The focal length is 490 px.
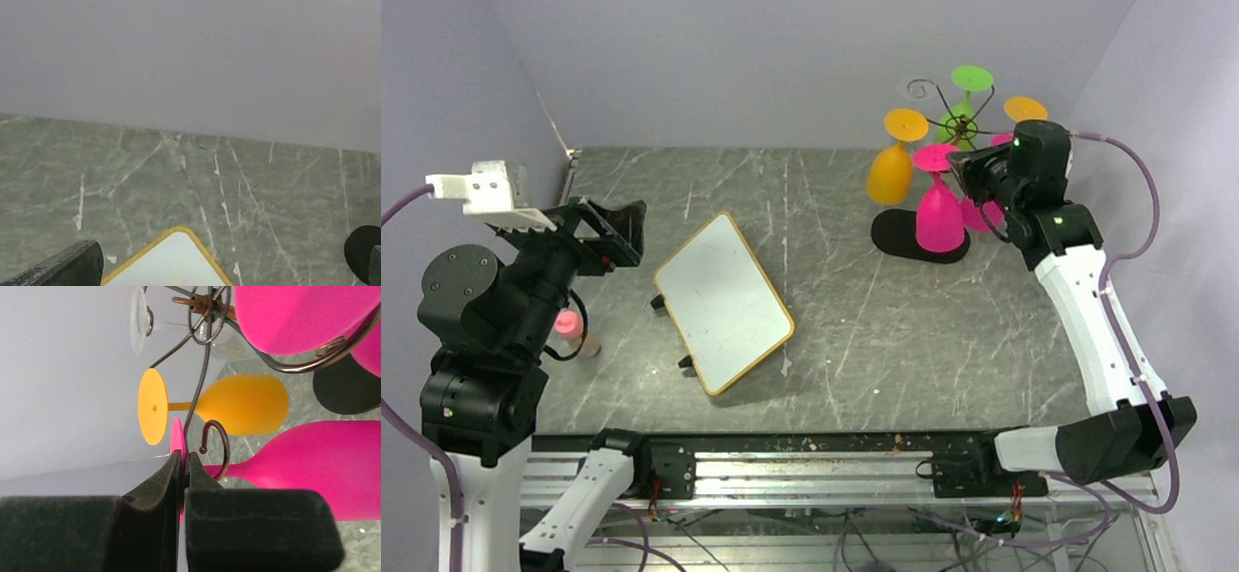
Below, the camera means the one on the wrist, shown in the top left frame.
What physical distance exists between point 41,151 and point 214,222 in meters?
0.287

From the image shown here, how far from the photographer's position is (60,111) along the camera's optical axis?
824 mm

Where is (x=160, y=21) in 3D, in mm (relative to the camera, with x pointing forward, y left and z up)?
(724, 42, 172)

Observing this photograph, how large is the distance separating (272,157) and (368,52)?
246 mm

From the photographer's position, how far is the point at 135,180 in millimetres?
772

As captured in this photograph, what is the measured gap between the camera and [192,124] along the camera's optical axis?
2.866ft

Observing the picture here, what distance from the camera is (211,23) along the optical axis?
28.93 inches

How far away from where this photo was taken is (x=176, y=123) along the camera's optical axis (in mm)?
867

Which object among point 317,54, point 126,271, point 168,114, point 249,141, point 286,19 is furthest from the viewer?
point 249,141

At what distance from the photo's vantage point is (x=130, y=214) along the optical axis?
721 mm

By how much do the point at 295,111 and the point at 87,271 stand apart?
779mm

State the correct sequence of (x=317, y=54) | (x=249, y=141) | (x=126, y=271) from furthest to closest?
(x=249, y=141)
(x=317, y=54)
(x=126, y=271)

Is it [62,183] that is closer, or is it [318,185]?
[62,183]

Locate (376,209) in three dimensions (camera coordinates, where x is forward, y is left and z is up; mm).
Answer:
(857, -343, -122)

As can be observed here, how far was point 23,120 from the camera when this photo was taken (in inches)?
31.84

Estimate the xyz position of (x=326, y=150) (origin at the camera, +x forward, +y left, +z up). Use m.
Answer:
(0.944, -0.269, -0.015)

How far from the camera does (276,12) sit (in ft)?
2.399

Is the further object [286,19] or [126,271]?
[286,19]

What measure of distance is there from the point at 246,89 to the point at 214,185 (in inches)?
6.73

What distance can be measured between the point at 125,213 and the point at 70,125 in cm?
19.4

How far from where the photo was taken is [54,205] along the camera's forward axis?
0.704m

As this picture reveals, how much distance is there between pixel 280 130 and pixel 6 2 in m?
0.494

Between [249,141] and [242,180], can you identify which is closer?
[242,180]
